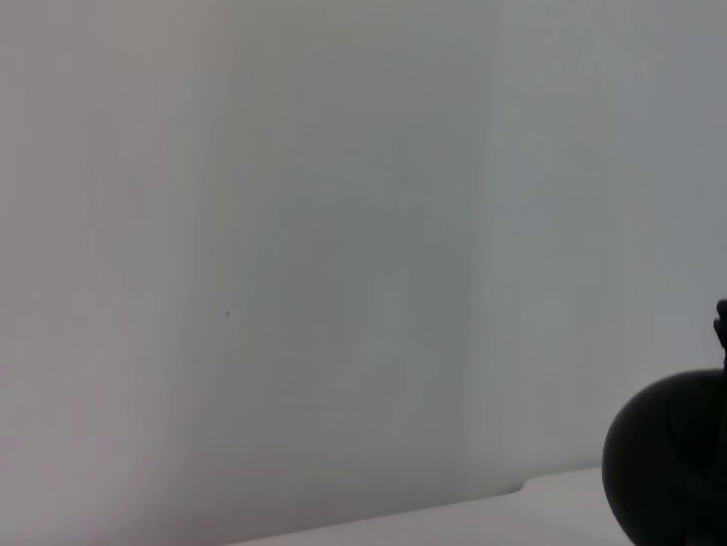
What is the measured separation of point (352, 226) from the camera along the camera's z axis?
1.741 ft

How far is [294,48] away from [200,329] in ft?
0.68

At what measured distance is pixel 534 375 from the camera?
2.131 feet

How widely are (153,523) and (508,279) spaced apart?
0.35 metres

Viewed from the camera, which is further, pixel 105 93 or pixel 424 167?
pixel 424 167

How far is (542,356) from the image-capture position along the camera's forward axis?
652mm

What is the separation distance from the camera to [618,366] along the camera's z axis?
712 millimetres

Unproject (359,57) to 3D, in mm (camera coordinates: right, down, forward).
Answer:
(3, -164, 520)

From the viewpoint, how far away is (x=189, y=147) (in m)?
0.46

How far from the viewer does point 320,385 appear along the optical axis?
1.738 feet

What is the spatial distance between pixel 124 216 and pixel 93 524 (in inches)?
7.91

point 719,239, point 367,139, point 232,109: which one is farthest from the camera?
point 719,239

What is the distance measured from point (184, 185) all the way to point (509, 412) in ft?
1.18

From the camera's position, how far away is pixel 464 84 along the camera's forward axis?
1.882 feet

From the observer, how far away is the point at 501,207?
608mm

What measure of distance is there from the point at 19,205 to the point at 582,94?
0.49 metres

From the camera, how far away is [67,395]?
17.21 inches

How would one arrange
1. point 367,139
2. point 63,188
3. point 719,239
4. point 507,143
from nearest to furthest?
point 63,188 < point 367,139 < point 507,143 < point 719,239

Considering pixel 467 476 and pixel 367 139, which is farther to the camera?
pixel 467 476

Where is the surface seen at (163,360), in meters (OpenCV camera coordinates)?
(-0.129, 0.056, 0.465)

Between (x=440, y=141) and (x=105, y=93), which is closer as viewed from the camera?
(x=105, y=93)

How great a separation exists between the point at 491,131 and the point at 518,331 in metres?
0.18

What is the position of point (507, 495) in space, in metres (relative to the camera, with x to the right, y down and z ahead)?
(0.133, 0.194, 0.615)
